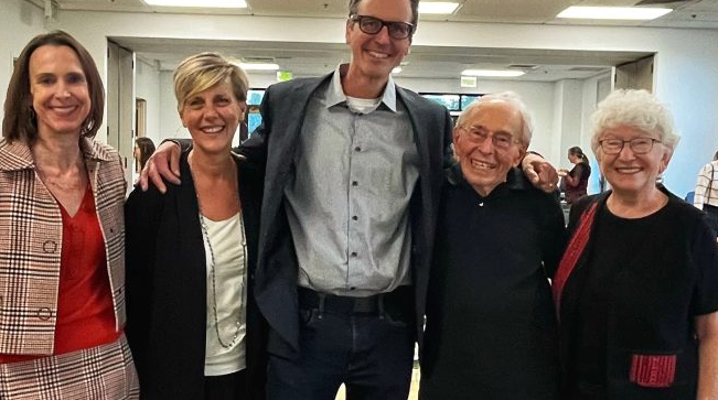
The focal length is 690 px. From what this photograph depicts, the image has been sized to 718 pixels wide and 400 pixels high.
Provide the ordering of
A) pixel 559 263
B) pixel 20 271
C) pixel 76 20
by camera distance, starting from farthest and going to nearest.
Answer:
1. pixel 76 20
2. pixel 559 263
3. pixel 20 271

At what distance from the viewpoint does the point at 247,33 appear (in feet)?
31.6

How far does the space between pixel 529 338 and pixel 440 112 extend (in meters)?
0.65

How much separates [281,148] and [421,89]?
49.5 ft

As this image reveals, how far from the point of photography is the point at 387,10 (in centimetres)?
178

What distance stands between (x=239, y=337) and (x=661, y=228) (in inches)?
43.2

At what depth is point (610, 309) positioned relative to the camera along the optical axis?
5.70 feet

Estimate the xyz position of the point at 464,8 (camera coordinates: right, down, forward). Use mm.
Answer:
(1355, -2467, 8840)

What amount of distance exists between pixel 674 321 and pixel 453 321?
534 mm

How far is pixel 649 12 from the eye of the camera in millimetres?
8947

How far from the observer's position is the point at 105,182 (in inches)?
67.9

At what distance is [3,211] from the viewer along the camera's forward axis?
5.13ft

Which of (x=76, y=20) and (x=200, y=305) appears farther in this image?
(x=76, y=20)

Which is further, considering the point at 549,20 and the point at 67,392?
the point at 549,20

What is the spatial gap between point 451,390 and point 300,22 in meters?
8.54

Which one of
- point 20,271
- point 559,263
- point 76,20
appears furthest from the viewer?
point 76,20

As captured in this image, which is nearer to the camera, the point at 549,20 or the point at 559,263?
the point at 559,263

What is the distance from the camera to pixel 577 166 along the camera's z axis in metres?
11.1

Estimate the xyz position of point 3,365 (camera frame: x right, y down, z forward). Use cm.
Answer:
(-84, 39, 160)

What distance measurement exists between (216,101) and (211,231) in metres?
0.33

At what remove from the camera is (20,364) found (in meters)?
1.60

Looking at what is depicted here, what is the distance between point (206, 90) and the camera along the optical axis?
1.69 meters

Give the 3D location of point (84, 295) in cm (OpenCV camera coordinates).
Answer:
(-67, 23, 166)
